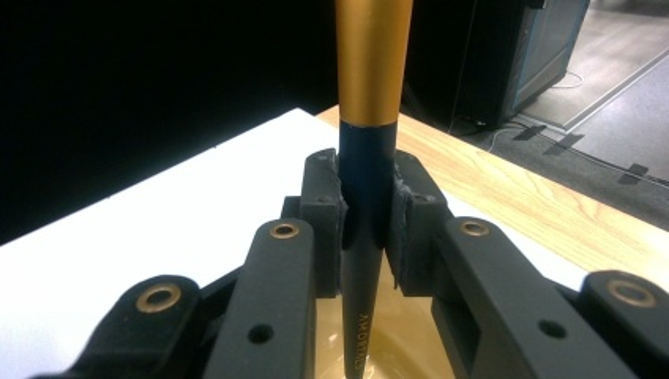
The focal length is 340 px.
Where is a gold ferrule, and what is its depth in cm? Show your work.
Location: (373, 19)
Edges: (338, 63), (403, 63)
Apparent size = 403 − 338 = 65 px
True size ≈ 1.4 cm
Depth = focal length × true size ÷ apparent size = 340 × 1.4 ÷ 65 = 7.3 cm
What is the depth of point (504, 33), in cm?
118.7
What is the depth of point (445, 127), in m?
1.39
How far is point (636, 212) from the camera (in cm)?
112.4
